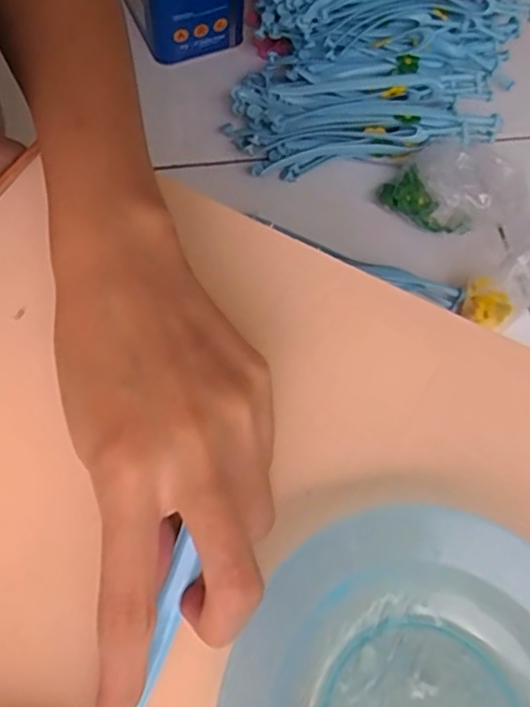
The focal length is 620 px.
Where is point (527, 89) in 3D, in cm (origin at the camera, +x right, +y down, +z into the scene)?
(43.8, -43.9, 97.1)

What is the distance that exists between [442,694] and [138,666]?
100mm

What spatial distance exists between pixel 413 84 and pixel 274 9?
14.9cm

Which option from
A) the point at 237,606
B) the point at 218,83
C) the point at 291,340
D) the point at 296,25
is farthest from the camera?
the point at 218,83

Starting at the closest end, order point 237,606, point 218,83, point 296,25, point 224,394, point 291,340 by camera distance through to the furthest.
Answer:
point 237,606, point 224,394, point 291,340, point 296,25, point 218,83

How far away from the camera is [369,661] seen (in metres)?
0.23

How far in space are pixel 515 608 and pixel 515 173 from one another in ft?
1.40

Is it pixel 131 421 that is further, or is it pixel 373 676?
pixel 373 676

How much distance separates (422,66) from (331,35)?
9.3 centimetres

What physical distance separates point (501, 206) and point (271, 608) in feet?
1.41

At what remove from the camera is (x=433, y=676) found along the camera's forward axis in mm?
226

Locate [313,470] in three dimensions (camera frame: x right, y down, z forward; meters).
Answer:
(0.018, 0.043, 0.248)

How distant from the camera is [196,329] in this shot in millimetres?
220

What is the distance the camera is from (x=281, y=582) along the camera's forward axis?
210 mm

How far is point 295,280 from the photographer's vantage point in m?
0.27

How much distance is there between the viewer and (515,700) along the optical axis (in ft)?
0.73

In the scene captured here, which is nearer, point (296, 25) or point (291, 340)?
point (291, 340)

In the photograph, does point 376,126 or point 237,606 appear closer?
point 237,606

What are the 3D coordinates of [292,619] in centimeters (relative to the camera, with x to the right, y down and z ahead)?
(0.8, 8.1, 21.3)

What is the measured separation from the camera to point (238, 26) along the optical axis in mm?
604

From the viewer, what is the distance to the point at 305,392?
10.11 inches

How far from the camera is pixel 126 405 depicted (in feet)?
0.65

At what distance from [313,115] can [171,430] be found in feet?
1.41
